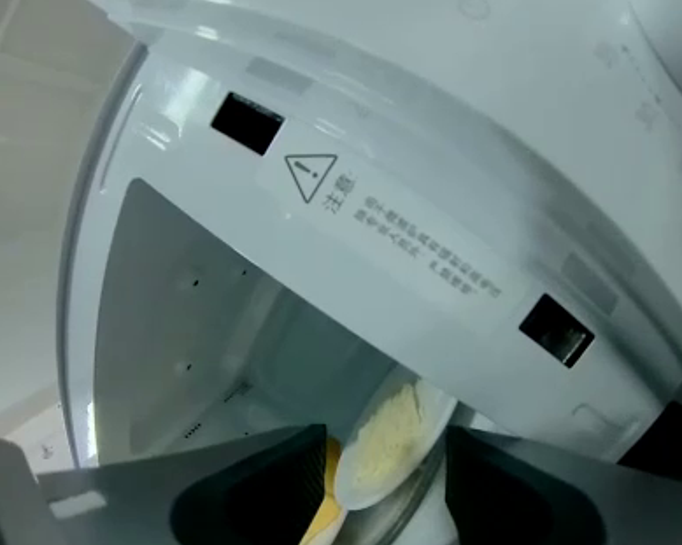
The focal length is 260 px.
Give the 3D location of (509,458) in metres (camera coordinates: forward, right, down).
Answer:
(0.056, 0.048, 0.054)

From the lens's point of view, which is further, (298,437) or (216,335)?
(216,335)

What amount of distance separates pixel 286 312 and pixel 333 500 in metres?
0.236

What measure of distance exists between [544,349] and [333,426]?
367mm

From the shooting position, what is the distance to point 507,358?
0.191ft

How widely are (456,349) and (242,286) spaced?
0.814ft

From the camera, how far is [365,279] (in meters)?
0.065

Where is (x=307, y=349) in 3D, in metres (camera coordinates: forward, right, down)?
(0.355, -0.047, 0.105)

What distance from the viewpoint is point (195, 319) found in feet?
0.744

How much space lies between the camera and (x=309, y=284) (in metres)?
0.070

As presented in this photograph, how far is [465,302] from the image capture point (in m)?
0.060

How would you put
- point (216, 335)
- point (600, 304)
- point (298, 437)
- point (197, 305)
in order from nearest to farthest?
point (600, 304) → point (298, 437) → point (197, 305) → point (216, 335)

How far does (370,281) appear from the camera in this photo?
65 mm

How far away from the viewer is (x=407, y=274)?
0.205 ft

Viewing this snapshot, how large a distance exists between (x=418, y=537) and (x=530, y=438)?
0.081 meters

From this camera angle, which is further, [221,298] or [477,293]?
[221,298]

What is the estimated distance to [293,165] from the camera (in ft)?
0.218

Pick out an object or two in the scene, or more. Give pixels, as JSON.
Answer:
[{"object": "round plate", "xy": [376, 531]}, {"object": "open microwave", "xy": [532, 65]}]
